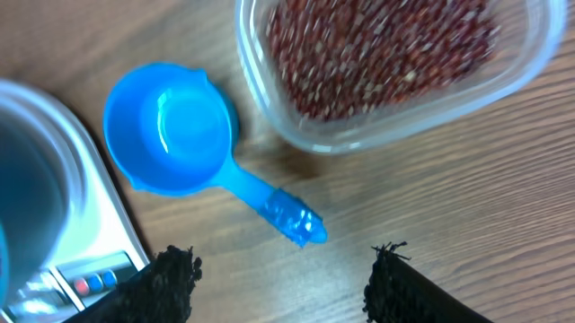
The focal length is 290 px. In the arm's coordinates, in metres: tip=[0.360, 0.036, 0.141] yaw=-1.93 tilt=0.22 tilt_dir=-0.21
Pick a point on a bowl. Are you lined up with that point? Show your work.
Bowl: pixel (532, 19)
Going straight down, the gripper lands at: (291, 164)
Gap right in the picture ≈ 0.125 m
Gap up in the picture ≈ 0.095 m
Picture right, in the arm's axes = (cos(yaw), sin(yaw)) = (cos(-1.93), sin(-1.93)) = (-0.352, -0.936)
Picture up, in the arm's axes = (-sin(yaw), cos(yaw)) = (0.936, -0.352)
Move = gap right × picture right + gap up × picture up = 0.125 × (-0.352, -0.936) + 0.095 × (0.936, -0.352) = (0.045, -0.150) m
Target = tip + move = (0.360, 0.036) + (0.045, -0.150) = (0.405, -0.114) m
Length of the move = √(0.045² + (-0.150)²) = 0.157 m
Lined up (within 0.02 m)? 0.157 ≥ 0.02, so no
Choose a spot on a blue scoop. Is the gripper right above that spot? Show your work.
Blue scoop: pixel (171, 117)
Going straight down, the gripper lands at: (291, 164)
Gap right in the picture ≈ -0.096 m
Gap up in the picture ≈ 0.038 m
Picture right, in the arm's axes = (cos(yaw), sin(yaw)) = (cos(-1.93), sin(-1.93)) = (-0.352, -0.936)
Picture up, in the arm's axes = (-sin(yaw), cos(yaw)) = (0.936, -0.352)
Move = gap right × picture right + gap up × picture up = -0.096 × (-0.352, -0.936) + 0.038 × (0.936, -0.352) = (0.069, 0.076) m
Target = tip + move = (0.360, 0.036) + (0.069, 0.076) = (0.429, 0.112) m
Length of the move = √(0.069² + 0.076²) = 0.103 m
Lined up (within 0.02 m)? 0.103 ≥ 0.02, so no
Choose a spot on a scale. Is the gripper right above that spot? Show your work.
Scale: pixel (96, 257)
Going straight down, the gripper lands at: (291, 164)
Gap right in the picture ≈ -0.164 m
Gap up in the picture ≈ -0.079 m
Picture right, in the arm's axes = (cos(yaw), sin(yaw)) = (cos(-1.93), sin(-1.93)) = (-0.352, -0.936)
Picture up, in the arm's axes = (-sin(yaw), cos(yaw)) = (0.936, -0.352)
Move = gap right × picture right + gap up × picture up = -0.164 × (-0.352, -0.936) + (-0.079) × (0.936, -0.352) = (-0.016, 0.181) m
Target = tip + move = (0.360, 0.036) + (-0.016, 0.181) = (0.344, 0.217) m
Length of the move = √((-0.016)² + 0.181²) = 0.182 m
Lined up (within 0.02 m)? 0.182 ≥ 0.02, so no
